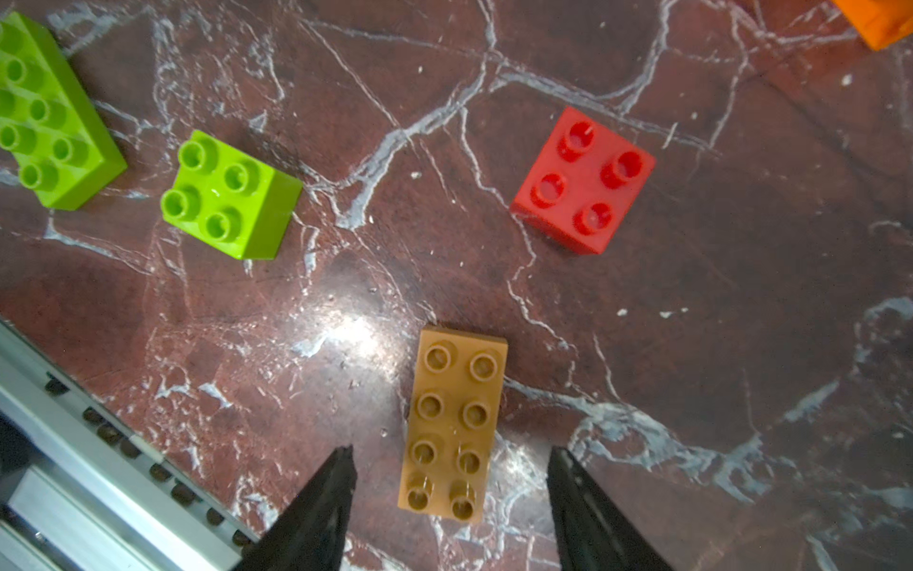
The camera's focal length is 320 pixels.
Operator: Splitting the photo into two halves along a vertical line through the gripper, is the aluminium rail seen at (x=98, y=446) missing from the right or left part?
Options: right | left
Robot: right
Operator: In pixel coordinates with the origin at the top-left and y increasing downward, which has the smaller y value: the lime square brick seen at (x=227, y=196) or the aluminium rail seen at (x=98, y=446)?
Options: the lime square brick | the aluminium rail
Robot: the lime square brick
Operator: In the camera image, the aluminium rail seen at (x=98, y=446) is absent from which side of the red square brick seen at (x=583, y=179): right or left?
Options: left | right
Robot: right
Operator: To crop this photo so the long tan lego brick seen at (x=457, y=419) is cut out but the lime square brick seen at (x=227, y=196) stays in, which side should be trimmed: left or right?
Options: right | left
Robot: right
Operator: If something is placed just left of the long tan lego brick seen at (x=457, y=419) in the picture, is it on the side of the long tan lego brick seen at (x=457, y=419) that faces the lime square brick seen at (x=227, y=196)?
Options: yes | no
Robot: yes
Operator: If the red square brick seen at (x=583, y=179) were removed, would the number of items to the left of the gripper, from the camera's view, go down?
Options: no | yes
Robot: no
